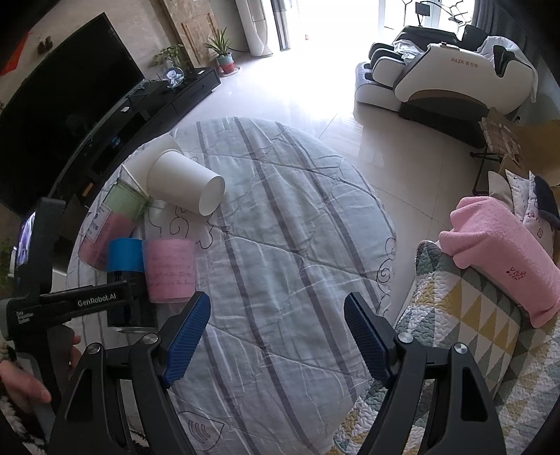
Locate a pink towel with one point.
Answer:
(501, 266)

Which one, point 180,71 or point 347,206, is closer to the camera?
point 347,206

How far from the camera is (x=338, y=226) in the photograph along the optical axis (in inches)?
9.31

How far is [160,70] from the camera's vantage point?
1.294m

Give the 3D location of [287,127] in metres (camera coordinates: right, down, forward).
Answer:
(0.019, -0.180, 0.312)

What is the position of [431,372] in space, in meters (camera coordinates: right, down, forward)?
(0.063, 0.054, 0.058)

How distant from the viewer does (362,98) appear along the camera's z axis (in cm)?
123.8

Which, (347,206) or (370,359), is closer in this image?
(370,359)

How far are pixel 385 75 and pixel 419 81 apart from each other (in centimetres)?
25.0

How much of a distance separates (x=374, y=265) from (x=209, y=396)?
0.240m

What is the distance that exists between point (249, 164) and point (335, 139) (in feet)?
3.695

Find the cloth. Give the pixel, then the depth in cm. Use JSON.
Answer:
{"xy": [280, 245], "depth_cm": 24.2}

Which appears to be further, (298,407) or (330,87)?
(330,87)

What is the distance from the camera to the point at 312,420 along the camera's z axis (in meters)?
0.169

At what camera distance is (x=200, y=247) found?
0.848 feet

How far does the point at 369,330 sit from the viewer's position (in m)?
0.083

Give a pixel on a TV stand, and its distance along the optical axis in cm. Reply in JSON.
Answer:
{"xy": [158, 102], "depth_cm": 128.5}

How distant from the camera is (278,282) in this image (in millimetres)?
228

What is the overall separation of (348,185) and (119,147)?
171.5cm

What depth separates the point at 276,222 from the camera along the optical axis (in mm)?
252

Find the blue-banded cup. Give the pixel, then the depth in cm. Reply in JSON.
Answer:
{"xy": [124, 256], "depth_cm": 21.1}
